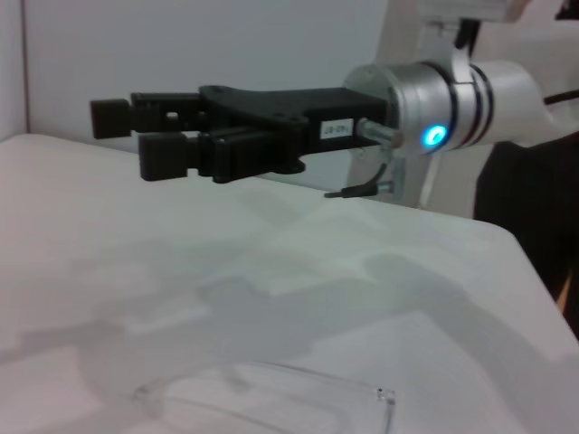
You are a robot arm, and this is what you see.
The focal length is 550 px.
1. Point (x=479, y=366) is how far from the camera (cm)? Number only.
40.0
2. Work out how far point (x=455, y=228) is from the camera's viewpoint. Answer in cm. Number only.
61.3
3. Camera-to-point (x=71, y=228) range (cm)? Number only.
47.8
